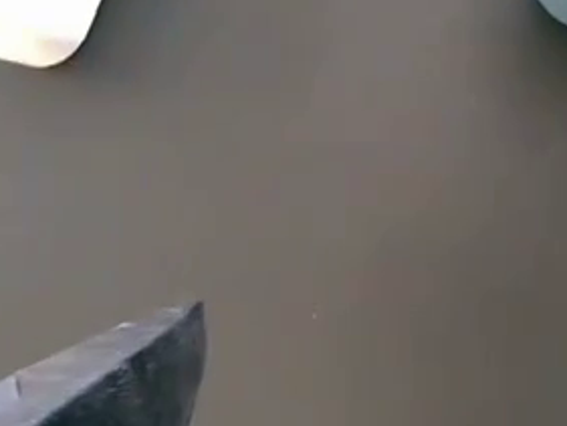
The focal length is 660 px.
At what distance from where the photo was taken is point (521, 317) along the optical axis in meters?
0.26

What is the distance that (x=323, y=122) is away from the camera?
28.8 centimetres

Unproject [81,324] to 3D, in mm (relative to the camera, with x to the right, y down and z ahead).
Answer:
(-91, 51, 318)

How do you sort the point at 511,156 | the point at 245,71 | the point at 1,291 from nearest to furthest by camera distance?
the point at 511,156 < the point at 245,71 < the point at 1,291

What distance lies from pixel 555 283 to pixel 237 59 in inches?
6.69

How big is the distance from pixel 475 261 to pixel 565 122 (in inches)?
2.74

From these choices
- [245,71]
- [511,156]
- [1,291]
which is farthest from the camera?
[1,291]

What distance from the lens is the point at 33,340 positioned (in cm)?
32.4

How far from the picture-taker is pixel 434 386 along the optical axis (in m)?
0.27

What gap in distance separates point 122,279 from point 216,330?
5.0 cm

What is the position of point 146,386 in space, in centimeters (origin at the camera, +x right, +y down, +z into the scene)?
(-1.8, 2.3, 8.9)

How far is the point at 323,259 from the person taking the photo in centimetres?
28.7

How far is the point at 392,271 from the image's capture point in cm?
27.8

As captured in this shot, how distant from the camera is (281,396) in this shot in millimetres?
291

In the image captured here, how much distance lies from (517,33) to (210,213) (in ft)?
0.51

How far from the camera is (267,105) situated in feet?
0.97

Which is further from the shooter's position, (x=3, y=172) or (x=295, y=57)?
(x=3, y=172)

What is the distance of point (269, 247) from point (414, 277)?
0.215 ft

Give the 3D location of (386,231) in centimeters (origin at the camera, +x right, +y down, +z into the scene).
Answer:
(4.5, 0.8, 27.9)

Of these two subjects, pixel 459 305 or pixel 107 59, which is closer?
pixel 459 305

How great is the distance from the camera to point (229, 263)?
0.30 metres

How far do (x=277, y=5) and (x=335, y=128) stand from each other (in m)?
0.06

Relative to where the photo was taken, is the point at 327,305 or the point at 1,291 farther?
the point at 1,291
